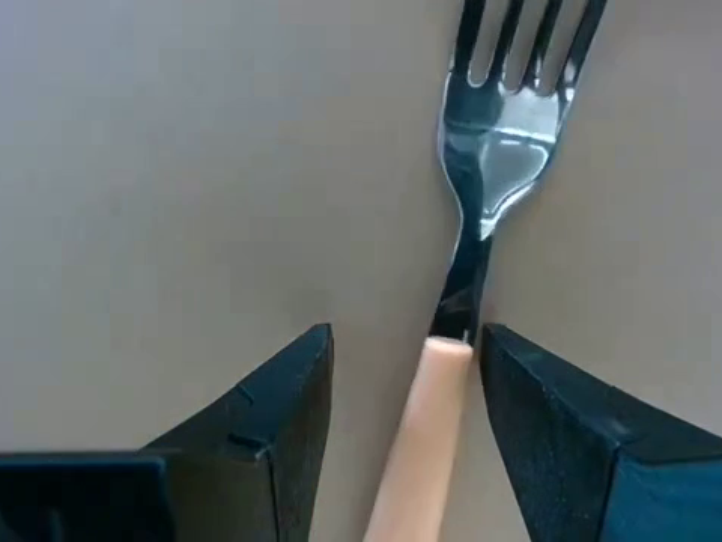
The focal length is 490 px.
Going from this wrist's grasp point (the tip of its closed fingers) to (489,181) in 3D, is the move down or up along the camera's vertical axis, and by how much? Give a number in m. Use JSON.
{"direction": "up", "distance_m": 0.037}

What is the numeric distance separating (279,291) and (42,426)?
0.078m

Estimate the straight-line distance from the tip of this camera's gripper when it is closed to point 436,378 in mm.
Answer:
9

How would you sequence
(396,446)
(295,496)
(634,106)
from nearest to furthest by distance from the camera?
(295,496)
(634,106)
(396,446)

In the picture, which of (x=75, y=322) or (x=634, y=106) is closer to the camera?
(x=634, y=106)

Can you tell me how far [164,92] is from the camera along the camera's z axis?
0.338ft

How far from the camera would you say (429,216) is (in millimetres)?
106

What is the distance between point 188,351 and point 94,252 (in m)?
0.032

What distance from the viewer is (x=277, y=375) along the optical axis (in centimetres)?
7.9

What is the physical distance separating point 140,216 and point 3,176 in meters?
0.033

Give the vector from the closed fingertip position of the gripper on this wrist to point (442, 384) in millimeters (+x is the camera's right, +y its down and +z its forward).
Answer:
(6, 8, 4)

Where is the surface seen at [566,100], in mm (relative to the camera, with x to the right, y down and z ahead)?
(41, -34, 96)

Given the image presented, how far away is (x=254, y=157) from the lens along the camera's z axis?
4.15 inches

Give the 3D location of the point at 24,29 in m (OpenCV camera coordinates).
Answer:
(-0.070, -0.050, 0.102)

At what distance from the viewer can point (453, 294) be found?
10.9 centimetres

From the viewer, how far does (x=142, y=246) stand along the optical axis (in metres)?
0.114

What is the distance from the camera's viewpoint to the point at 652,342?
10.9cm

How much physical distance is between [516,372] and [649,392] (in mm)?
51

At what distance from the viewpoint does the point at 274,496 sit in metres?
0.063

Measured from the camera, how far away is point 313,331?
10.0cm

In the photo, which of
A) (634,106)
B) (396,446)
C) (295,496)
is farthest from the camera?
(396,446)

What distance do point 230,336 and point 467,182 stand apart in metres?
0.066

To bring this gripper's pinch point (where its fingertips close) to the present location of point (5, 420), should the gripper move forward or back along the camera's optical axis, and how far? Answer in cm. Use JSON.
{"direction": "forward", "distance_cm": 2.4}

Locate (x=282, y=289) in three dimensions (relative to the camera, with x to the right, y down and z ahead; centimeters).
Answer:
(-1.8, 0.4, 11.4)

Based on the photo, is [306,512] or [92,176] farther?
[92,176]

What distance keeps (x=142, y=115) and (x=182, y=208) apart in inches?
0.83

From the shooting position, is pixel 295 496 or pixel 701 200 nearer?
pixel 295 496
